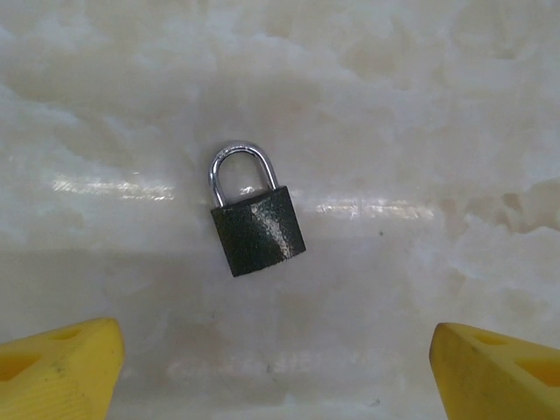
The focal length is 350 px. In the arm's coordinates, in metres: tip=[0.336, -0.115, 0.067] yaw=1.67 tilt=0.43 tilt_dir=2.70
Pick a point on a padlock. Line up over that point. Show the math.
Padlock: at (258, 229)
Where the gripper would land: (246, 282)
Error right in the image ≈ 0.003 m
Error up in the image ≈ 0.024 m
Image right, in the arm's axes = (cos(yaw), sin(yaw)) = (cos(1.67), sin(1.67)) = (-0.099, 0.995)
Image up, in the arm's axes = (-sin(yaw), cos(yaw)) = (-0.995, -0.099)
Move = error right × image right + error up × image up = 0.003 × (-0.099, 0.995) + 0.024 × (-0.995, -0.099) = (-0.024, 0.001) m
Goal = tip + move = (0.336, -0.115) + (-0.024, 0.001) = (0.312, -0.114) m
Length of the move = √((-0.024)² + 0.001²) = 0.024 m
Lined up before moving (within 0.02 m)? 0.024 ≥ 0.02, so no
